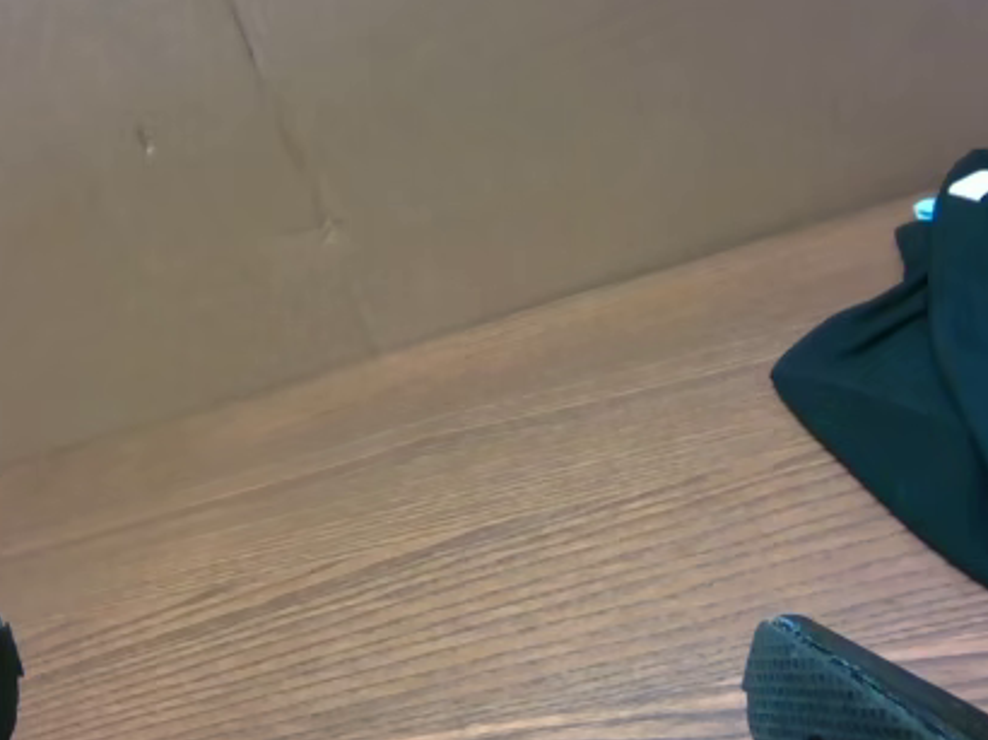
1. how far in front of the tool tip is the black garment seen at column 974, row 384, along the approach
Answer in a sentence.
Counting only the direction the gripper points, the black garment seen at column 974, row 384 is ahead of the jaw tips by 24.5 centimetres.
2. In which direction and by how much should the end effector translate sideways to align with the black garment seen at column 974, row 384? Answer in a sentence.
Compared with the fingertips, the black garment seen at column 974, row 384 sits off to the side by 26.6 centimetres right.
